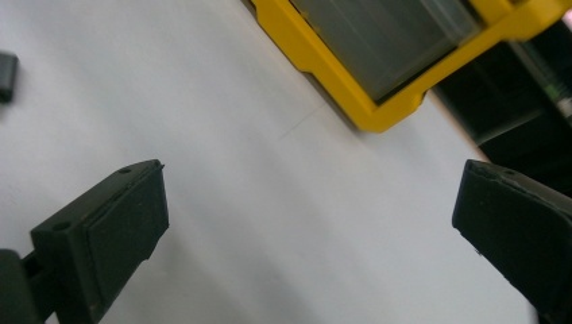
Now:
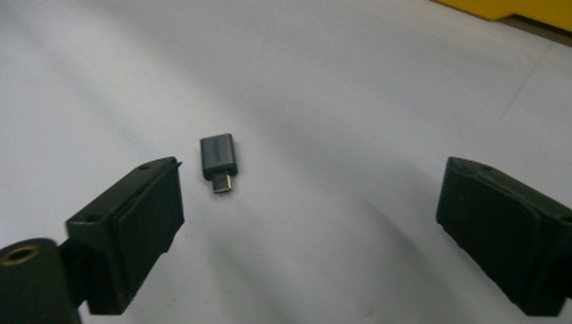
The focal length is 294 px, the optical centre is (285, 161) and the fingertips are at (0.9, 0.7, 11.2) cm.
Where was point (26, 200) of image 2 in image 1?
out of view
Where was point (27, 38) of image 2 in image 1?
out of view
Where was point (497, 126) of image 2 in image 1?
[275, 144]
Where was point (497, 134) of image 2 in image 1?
[273, 149]
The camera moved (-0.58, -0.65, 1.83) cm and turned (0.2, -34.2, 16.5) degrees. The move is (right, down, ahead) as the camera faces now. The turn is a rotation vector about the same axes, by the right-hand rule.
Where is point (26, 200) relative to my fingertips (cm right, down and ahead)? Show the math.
Same point in image 1: out of view, so can't triangulate
Estimated depth ≈ 12.4 cm
Right of the camera = (x − centre x) × depth ÷ focal length = (26 − 285) × 12.4 ÷ 294 = -10.9 cm
Down from the camera = (y − centre y) × depth ÷ focal length = (200 − 161) × 12.4 ÷ 294 = 1.6 cm
From the fingertips = (right, down, depth) − fingertips = (-10.9, 1.6, 12.4) − (0.9, 0.7, 11.2) = (-11.8, 0.9, 1.2) cm
Is that point where the fingertips would close? no
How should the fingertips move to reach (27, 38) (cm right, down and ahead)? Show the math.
Same point in image 1: out of view, so can't triangulate
Estimated depth ≈ 18.5 cm
Right of the camera = (x − centre x) × depth ÷ focal length = (27 − 285) × 18.5 ÷ 294 = -16.2 cm
Down from the camera = (y − centre y) × depth ÷ focal length = (38 − 161) × 18.5 ÷ 294 = -7.7 cm
From the fingertips = (right, down, depth) − fingertips = (-16.2, -7.7, 18.5) − (0.9, 0.7, 11.2) = (-17.1, -8.4, 7.3) cm
Is that point where the fingertips would close? no
